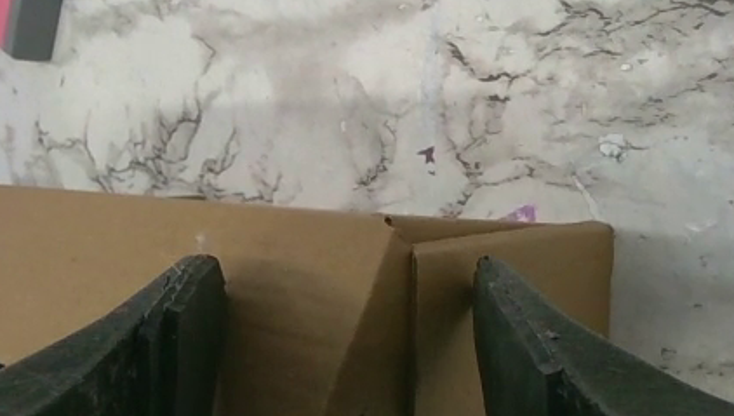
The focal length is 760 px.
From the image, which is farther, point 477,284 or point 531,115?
point 531,115

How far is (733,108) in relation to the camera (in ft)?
0.602

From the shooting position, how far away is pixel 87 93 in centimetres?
38.0

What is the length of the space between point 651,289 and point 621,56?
2.47 inches

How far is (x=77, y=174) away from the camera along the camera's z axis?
1.279 ft

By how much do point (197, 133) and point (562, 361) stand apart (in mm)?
256

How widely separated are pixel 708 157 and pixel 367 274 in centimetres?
10.4

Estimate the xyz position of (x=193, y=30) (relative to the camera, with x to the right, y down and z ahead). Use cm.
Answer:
(-7.4, -7.6, 32.1)

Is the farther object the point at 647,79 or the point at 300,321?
the point at 647,79

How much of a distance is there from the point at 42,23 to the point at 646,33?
31.5cm

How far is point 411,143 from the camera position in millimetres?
249

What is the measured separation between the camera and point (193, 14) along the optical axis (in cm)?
32.0

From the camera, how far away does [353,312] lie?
0.132 meters

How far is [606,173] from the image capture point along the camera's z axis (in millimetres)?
206

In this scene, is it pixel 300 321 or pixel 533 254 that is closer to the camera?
pixel 300 321

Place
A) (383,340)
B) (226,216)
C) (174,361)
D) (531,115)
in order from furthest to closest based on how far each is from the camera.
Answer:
(531,115) > (226,216) > (383,340) > (174,361)

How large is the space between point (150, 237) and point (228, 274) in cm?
3.2

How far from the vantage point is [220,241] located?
0.162 meters

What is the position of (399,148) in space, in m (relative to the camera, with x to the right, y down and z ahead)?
(0.011, -0.020, 0.252)

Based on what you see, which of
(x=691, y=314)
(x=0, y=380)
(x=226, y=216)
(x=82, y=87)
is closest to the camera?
(x=0, y=380)

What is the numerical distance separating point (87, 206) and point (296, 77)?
10.4cm

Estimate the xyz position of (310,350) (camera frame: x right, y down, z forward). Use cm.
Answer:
(-1.0, 2.5, 13.3)

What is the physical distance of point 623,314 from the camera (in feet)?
0.673
